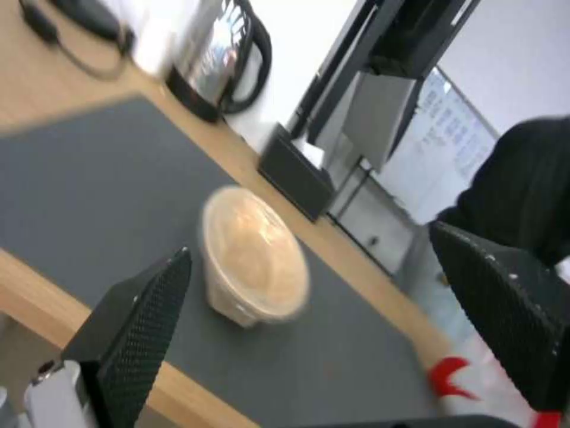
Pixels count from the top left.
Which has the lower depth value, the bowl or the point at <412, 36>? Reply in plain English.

The bowl is nearer the lens.

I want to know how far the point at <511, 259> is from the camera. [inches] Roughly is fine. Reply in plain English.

I'd estimate 3 in.

